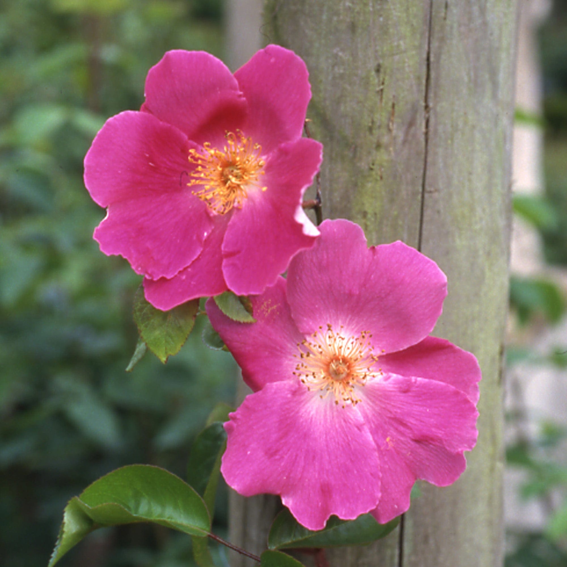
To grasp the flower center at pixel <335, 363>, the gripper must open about 2.3 cm.
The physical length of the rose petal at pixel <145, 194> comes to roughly 4.6 cm.
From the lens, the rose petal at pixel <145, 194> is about 25.1 cm away.
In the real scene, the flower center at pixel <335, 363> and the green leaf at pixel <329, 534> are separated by 5.1 cm, point to point.
